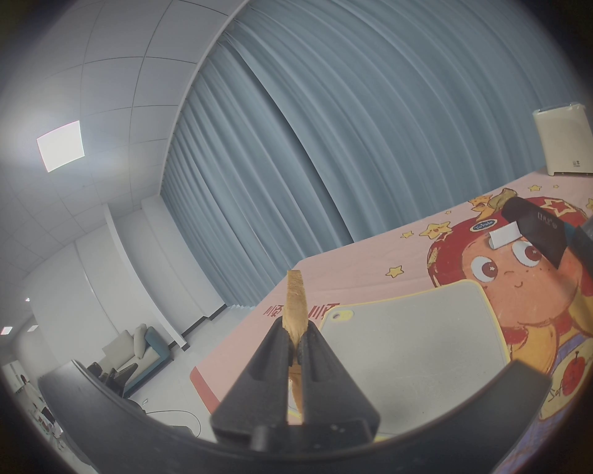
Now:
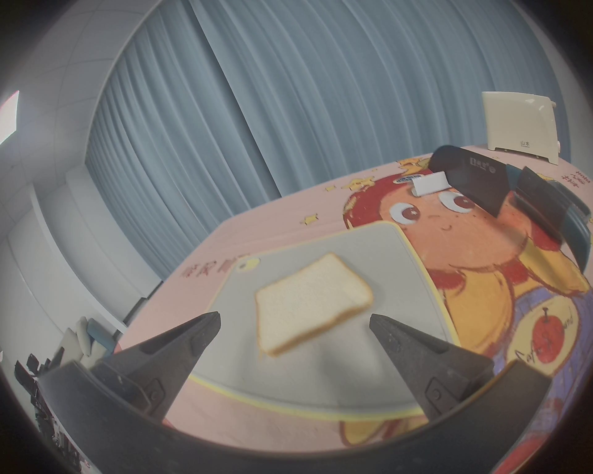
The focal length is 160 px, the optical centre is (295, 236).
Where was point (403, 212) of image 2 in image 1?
[483, 268]
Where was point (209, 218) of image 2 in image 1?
[277, 252]
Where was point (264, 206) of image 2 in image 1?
[342, 249]
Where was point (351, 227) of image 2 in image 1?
[438, 284]
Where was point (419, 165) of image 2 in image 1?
[491, 206]
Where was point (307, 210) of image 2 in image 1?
[390, 260]
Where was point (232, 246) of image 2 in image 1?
[317, 292]
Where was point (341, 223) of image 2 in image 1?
[428, 279]
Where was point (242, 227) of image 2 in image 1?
[322, 271]
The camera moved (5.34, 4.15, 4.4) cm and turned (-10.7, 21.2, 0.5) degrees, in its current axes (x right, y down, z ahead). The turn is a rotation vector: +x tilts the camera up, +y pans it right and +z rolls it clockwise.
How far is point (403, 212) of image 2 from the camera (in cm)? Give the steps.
Match in image 1: (483, 268)
Lens distortion: too large to triangulate
Estimated depth ≈ 19.6 cm
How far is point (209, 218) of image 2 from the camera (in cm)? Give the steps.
Match in image 1: (277, 252)
Lens distortion: too large to triangulate
Estimated depth ≈ 132.7 cm
